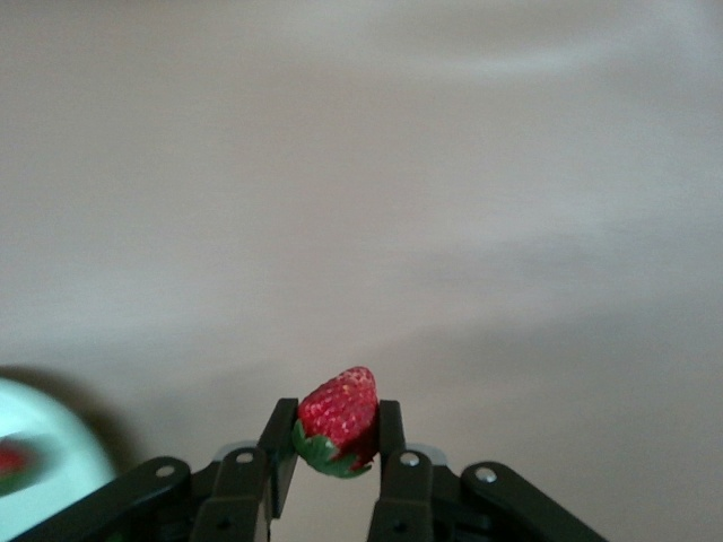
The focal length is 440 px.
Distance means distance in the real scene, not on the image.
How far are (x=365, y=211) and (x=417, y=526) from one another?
243 millimetres

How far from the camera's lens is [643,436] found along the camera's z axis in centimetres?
31.3

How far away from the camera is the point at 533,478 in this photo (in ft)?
1.01

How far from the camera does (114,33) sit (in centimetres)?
30.6

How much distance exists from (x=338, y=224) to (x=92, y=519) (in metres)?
0.24

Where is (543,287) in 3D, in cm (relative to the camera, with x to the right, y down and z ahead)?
(12.9, 0.8, 31.4)

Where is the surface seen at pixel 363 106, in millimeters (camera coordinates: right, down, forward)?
(-1, -121, 313)

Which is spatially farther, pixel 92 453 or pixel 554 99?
pixel 554 99

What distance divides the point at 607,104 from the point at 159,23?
33.1 centimetres

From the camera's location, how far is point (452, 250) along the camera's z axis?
1.021 feet

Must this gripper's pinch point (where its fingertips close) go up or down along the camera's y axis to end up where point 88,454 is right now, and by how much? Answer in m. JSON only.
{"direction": "down", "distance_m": 0.049}

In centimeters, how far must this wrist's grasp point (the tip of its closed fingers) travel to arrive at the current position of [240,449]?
5.2

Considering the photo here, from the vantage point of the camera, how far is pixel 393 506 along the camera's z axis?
0.09m

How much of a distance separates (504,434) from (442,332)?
0.08 meters

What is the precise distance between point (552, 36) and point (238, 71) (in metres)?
0.23

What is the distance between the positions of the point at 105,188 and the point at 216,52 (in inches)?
4.84

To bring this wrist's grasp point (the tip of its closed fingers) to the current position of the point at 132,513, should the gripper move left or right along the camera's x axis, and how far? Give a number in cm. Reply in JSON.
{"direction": "left", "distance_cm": 4.1}

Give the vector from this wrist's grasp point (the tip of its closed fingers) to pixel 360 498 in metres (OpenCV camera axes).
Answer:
(0.007, 0.091, 0.136)

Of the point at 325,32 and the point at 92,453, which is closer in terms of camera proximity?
the point at 92,453

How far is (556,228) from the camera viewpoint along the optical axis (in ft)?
1.04

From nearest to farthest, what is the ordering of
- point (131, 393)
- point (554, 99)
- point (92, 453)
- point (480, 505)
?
point (480, 505) < point (92, 453) < point (131, 393) < point (554, 99)

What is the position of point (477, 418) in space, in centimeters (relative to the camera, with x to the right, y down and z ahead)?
(7.9, 10.0, 30.7)

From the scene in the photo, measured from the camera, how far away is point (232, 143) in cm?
30.6

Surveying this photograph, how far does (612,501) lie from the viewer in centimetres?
30.9

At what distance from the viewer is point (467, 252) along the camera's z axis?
0.31m

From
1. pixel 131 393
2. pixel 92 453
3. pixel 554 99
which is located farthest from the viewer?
pixel 554 99
